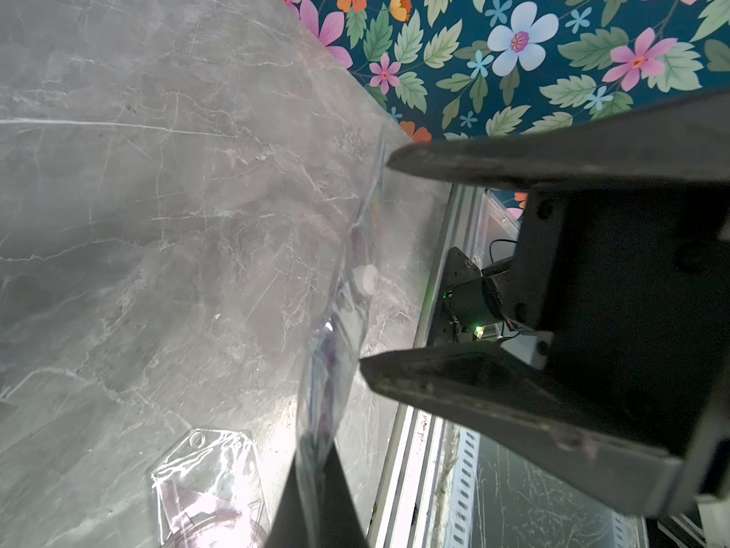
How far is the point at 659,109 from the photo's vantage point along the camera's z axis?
72 mm

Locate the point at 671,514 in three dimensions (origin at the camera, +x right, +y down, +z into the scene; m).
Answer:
(0.076, 0.056, 0.088)

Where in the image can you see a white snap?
[364, 280]

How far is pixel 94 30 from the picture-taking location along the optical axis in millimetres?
276

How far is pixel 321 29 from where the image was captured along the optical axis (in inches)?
21.57

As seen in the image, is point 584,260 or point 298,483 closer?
point 298,483

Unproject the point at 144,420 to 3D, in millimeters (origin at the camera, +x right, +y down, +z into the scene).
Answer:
(-169, 106, 213)

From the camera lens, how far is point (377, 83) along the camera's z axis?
0.596 m

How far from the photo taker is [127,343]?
220 millimetres

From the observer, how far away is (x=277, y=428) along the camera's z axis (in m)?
0.274

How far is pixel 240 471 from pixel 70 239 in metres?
0.227

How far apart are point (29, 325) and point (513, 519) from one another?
557 millimetres

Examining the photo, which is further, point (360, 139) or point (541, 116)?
point (541, 116)

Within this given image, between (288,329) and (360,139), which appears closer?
(288,329)

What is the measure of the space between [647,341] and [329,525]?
90 mm

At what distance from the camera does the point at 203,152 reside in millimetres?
312

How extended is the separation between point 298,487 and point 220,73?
0.435 m

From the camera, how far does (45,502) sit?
0.167 meters
